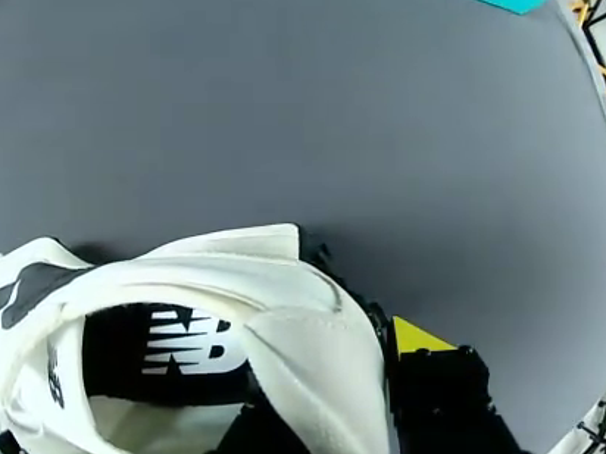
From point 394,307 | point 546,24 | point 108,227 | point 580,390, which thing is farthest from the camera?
point 546,24

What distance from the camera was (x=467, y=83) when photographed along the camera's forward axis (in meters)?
0.259

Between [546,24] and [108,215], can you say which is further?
[546,24]

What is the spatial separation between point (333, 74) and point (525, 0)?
332mm

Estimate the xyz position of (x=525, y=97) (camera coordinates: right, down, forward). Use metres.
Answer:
(0.264, -0.158, 0.278)

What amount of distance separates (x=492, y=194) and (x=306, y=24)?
23.8 centimetres

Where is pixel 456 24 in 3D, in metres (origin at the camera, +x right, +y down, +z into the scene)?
(0.163, -0.233, 0.263)

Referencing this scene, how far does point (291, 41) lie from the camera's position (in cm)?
22.5

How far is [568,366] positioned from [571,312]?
8.6 centimetres

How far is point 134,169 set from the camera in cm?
19.9

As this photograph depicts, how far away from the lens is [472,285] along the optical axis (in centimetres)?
24.6

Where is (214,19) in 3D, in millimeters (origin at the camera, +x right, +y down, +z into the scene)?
(-86, -171, 213)

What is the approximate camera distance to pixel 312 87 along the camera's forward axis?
8.93 inches

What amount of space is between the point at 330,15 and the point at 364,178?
0.157 metres

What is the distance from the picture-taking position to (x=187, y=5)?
0.685 feet

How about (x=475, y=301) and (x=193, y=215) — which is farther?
(x=475, y=301)

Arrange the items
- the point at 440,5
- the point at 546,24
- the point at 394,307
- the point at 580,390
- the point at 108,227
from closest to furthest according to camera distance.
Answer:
the point at 108,227 < the point at 394,307 < the point at 440,5 < the point at 580,390 < the point at 546,24

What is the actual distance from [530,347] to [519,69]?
346mm

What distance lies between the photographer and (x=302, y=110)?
0.225 metres

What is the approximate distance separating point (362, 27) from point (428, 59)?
0.073 m

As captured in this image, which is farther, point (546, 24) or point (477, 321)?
point (546, 24)

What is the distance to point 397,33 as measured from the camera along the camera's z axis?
246 millimetres

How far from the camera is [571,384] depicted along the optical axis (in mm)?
277
